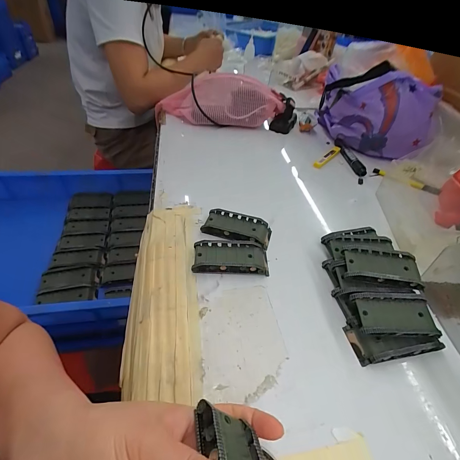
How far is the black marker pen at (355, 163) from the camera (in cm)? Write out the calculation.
Opposite edges: (341, 146), (365, 175)
Physical span parallel to the image plane ≈ 8.0 cm
Span in the image = √((365 - 341)² + (175 - 146)²) = 38 px
Focal length ≈ 270 px
Depth = focal length · physical span / span in the image = 270 · 8.0 / 38 = 56.8 cm
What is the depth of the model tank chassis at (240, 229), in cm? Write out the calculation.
Opposite edges: (205, 220), (270, 237)
Physical span parallel to the image plane ≈ 9.8 cm
Span in the image = √((270 - 205)² + (237 - 220)²) = 67 px
Depth = focal length · physical span / span in the image = 270 · 9.8 / 67 = 39.5 cm
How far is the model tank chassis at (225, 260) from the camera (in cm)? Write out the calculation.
Opposite edges: (194, 256), (266, 259)
Physical span parallel to the image plane ≈ 9.5 cm
Span in the image = √((266 - 194)² + (259 - 256)²) = 72 px
Depth = focal length · physical span / span in the image = 270 · 9.5 / 72 = 35.6 cm
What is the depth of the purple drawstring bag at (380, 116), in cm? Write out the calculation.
Opposite edges: (317, 111), (435, 110)
Physical span parallel to the image plane ≈ 25.6 cm
Span in the image = √((435 - 317)² + (111 - 110)²) = 118 px
Depth = focal length · physical span / span in the image = 270 · 25.6 / 118 = 58.6 cm
